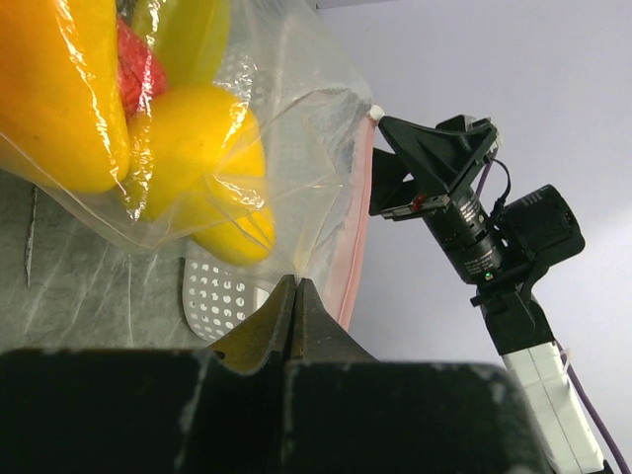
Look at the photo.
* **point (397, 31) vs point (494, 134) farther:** point (397, 31)
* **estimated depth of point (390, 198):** 387 millimeters
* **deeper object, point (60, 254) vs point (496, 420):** point (60, 254)
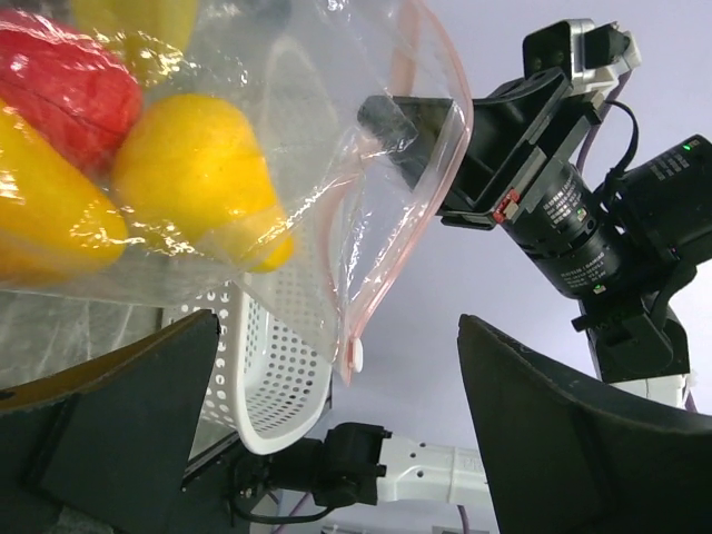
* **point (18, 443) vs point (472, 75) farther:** point (472, 75)
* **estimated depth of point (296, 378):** 500 millimeters
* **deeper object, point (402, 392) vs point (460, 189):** point (402, 392)
